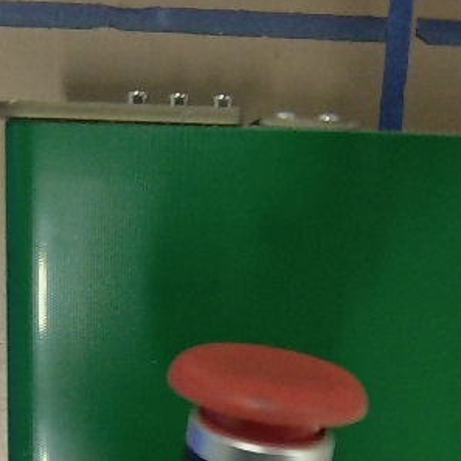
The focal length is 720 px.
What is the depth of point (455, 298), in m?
0.25
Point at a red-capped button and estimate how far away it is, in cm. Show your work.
Pixel: (244, 384)
Opposite edges: (169, 380), (367, 408)
Apparent size = √((367 − 169)² + (408 − 380)²) = 200 px
True size ≈ 4.0 cm
Depth = focal length × true size ÷ apparent size = 720 × 4.0 ÷ 200 = 14.4 cm
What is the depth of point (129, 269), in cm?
24.7
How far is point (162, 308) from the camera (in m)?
0.25
